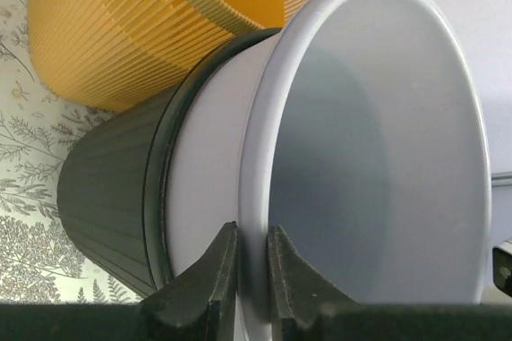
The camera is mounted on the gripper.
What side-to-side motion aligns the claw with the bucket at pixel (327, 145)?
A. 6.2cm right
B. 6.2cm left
A
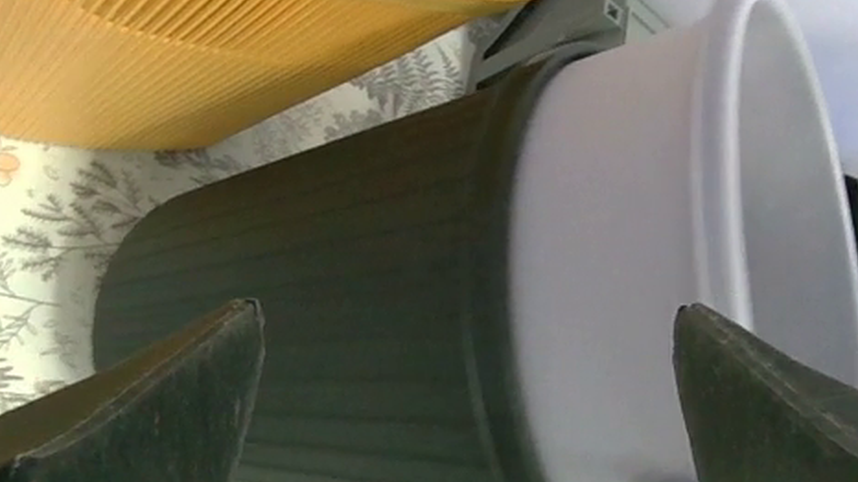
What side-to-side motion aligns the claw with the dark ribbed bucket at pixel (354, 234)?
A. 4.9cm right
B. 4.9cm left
B
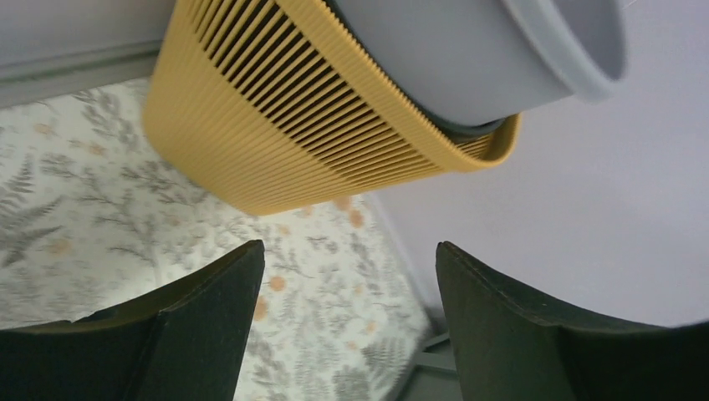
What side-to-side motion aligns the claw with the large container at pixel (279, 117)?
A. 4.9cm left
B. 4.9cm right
A
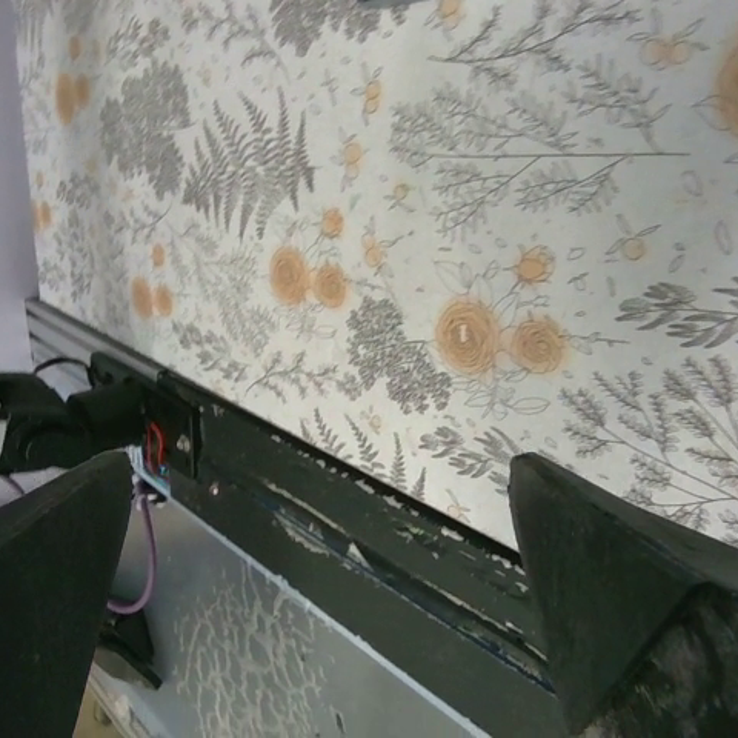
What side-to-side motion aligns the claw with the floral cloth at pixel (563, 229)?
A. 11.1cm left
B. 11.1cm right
B
